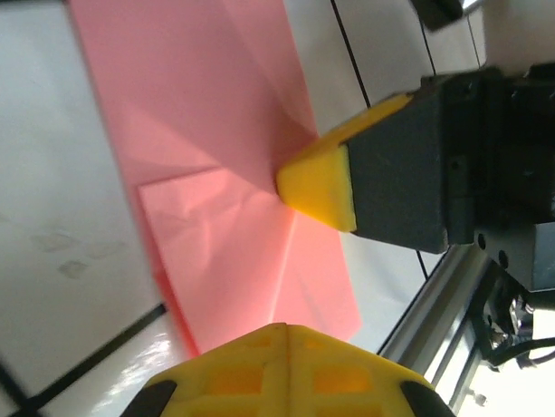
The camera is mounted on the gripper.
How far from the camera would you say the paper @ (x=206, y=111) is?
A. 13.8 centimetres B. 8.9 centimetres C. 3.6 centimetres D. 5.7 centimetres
A.
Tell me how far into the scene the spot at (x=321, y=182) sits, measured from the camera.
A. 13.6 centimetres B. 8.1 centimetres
A.
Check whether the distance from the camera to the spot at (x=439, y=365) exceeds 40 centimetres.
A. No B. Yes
A.
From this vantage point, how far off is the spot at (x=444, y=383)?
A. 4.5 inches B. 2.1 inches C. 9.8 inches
C.
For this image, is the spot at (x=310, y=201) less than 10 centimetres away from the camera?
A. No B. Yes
A.
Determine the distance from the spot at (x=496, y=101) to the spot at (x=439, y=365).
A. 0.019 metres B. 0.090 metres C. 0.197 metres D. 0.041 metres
C.
